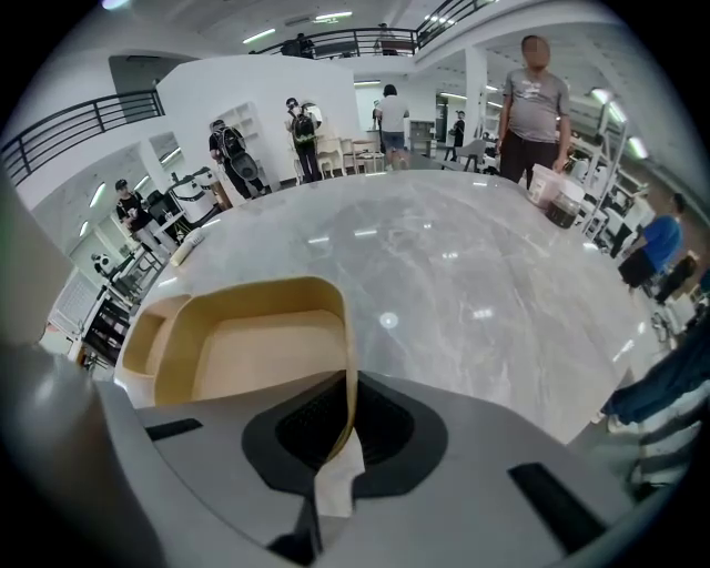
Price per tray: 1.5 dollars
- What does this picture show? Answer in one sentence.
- A grey gripper holds the edge of a tan tray over a shiny marble-patterned table in a large room with several people.
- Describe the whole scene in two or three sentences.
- A gripper in the foreground is pinching the rim of a tan, open container above a glossy grey marble-look table. Several people stand around a bright indoor space with white walls and equipment, and a person in a grey shirt is near some buckets on the far side of the table. An upper level with dark railings can be seen above.
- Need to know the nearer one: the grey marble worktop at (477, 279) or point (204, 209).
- The grey marble worktop at (477, 279) sits closer.
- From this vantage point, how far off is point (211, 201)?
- That's 252 cm.
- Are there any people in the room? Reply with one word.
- Yes
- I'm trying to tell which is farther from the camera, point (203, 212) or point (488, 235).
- Point (203, 212) sits farther back.
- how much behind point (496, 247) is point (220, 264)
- By about 8 cm.
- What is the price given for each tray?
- 1.5 dollars
